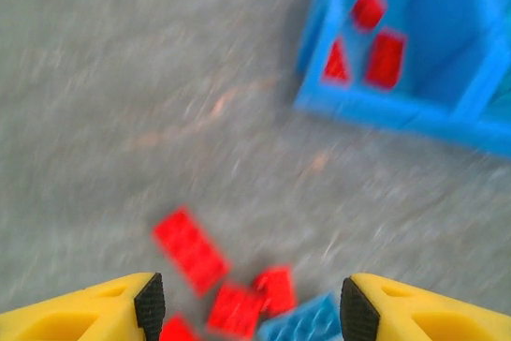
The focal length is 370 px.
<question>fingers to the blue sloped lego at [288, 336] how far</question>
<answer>20.6 cm</answer>
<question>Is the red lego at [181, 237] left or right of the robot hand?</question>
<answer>left</answer>
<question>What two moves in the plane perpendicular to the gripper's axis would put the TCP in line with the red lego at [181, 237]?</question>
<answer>left 5.6 cm, then down 11.2 cm</answer>
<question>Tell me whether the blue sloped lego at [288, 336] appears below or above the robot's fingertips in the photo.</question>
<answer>below</answer>
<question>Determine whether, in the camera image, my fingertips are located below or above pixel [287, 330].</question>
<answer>above</answer>
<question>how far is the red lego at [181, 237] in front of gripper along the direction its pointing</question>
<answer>16.2 cm</answer>
